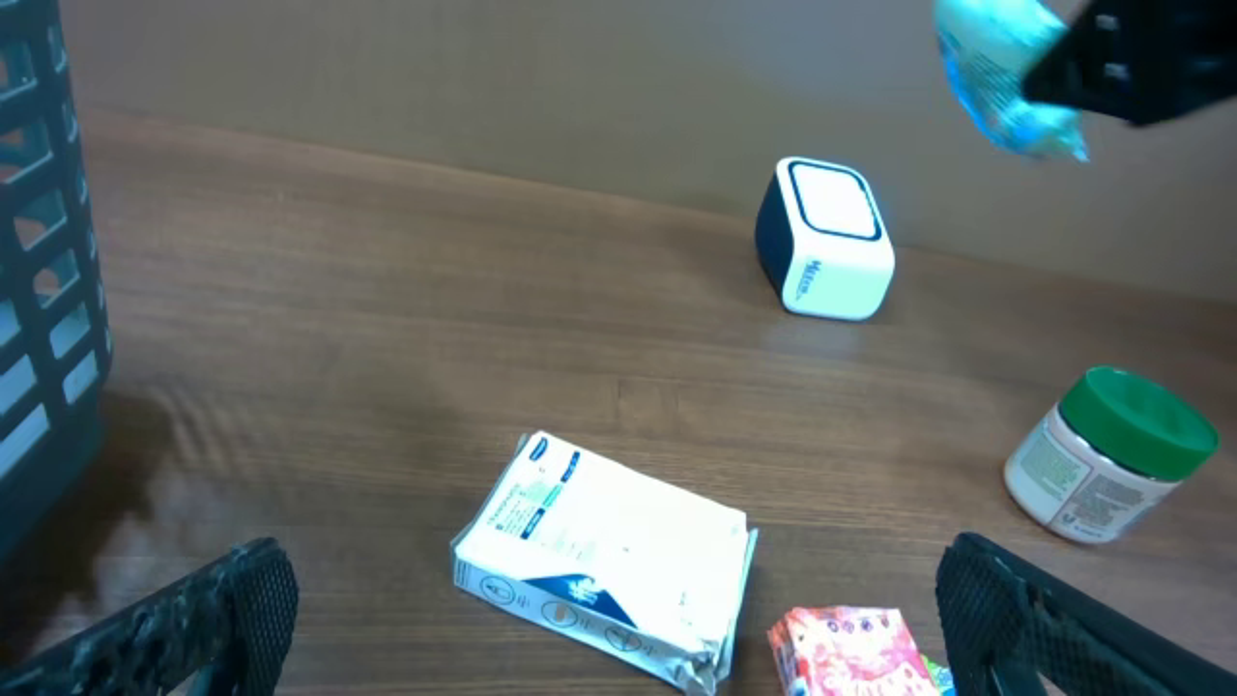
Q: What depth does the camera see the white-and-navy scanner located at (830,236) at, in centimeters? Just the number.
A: 48.3
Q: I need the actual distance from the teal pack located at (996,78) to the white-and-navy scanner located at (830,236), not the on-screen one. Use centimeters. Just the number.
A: 17.1
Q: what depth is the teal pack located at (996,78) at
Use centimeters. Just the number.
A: 32.5
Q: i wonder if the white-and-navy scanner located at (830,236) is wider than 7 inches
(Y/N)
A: N
